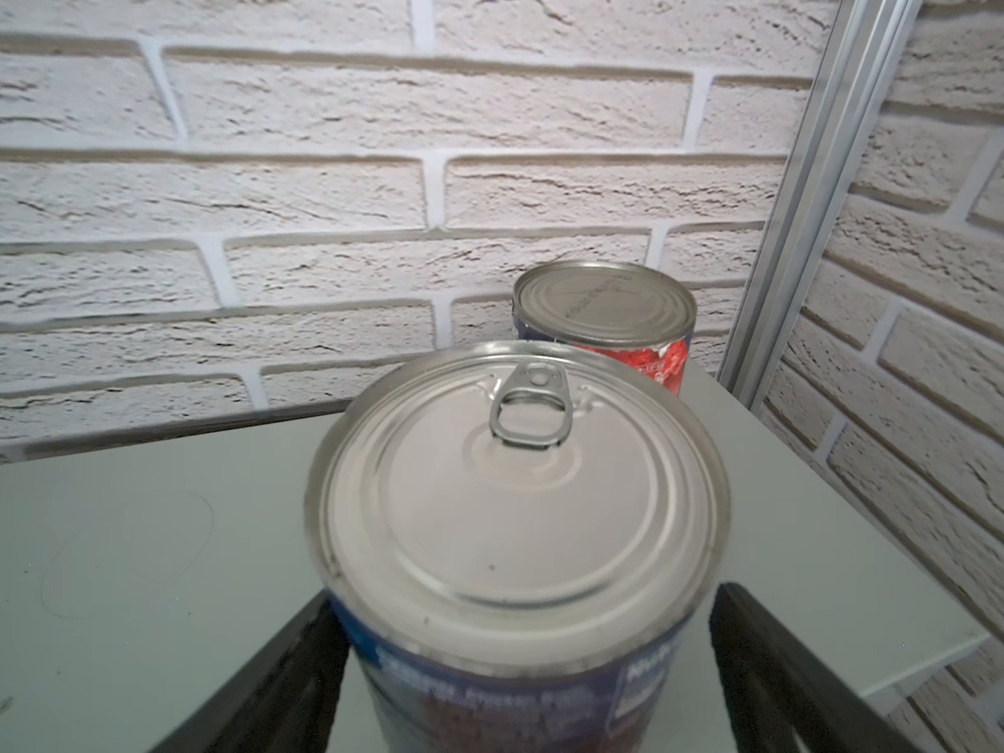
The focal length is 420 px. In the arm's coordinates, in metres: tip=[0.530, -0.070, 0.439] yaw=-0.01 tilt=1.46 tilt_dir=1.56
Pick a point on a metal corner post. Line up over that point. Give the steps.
Metal corner post: pixel (870, 32)
Going straight down, the gripper lands at: (518, 752)
Error right in the picture ≈ 0.214 m
Error up in the picture ≈ 0.274 m
Picture right, in the arm's axes = (cos(yaw), sin(yaw)) = (cos(-0.01), sin(-0.01)) = (1.000, -0.010)
Picture up, in the arm's axes = (-sin(yaw), cos(yaw)) = (0.010, 1.000)
Move = error right × picture right + error up × picture up = 0.214 × (1.000, -0.010) + 0.274 × (0.010, 1.000) = (0.217, 0.272) m
Target = tip + move = (0.530, -0.070) + (0.217, 0.272) = (0.747, 0.202) m
Distance to move = √(0.217² + 0.272²) = 0.348 m
Already lined up (within 0.02 m)? 0.348 ≥ 0.02, so no
